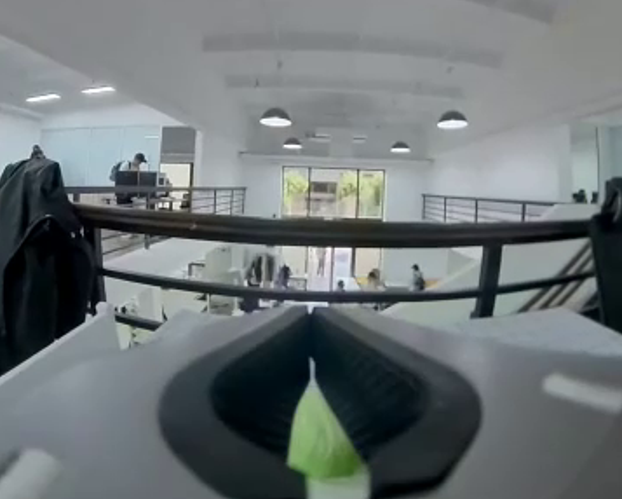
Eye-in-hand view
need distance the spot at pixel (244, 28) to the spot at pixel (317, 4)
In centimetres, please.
roughly 120.6 centimetres
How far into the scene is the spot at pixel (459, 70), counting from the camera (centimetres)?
roughly 355.2 centimetres
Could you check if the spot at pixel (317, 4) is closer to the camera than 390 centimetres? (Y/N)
Y
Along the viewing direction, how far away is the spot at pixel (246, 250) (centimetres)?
roughly 651.9 centimetres
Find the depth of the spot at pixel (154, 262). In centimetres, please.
roughly 315.5 centimetres
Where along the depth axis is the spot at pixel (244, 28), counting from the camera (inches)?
roughly 113.4 inches
